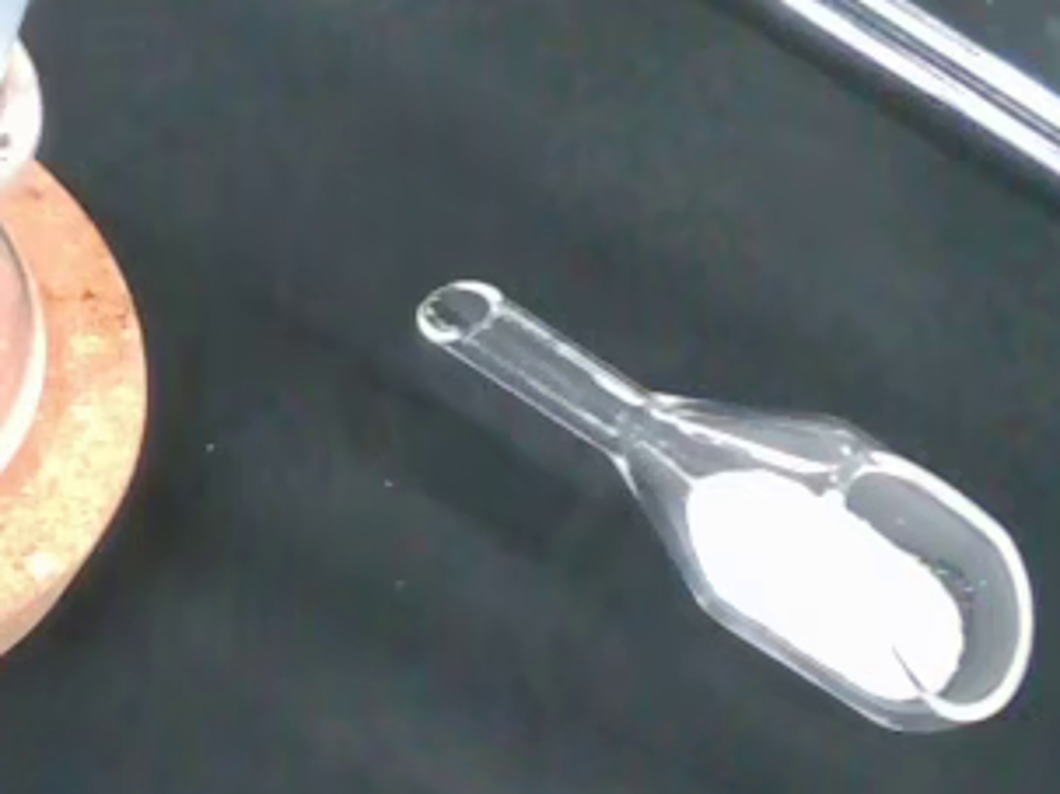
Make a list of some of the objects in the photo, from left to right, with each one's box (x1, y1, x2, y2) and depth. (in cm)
1. glass weighing scoop: [416, 280, 1036, 731]; 32.6 cm
2. white powder: [686, 472, 966, 703]; 32.7 cm

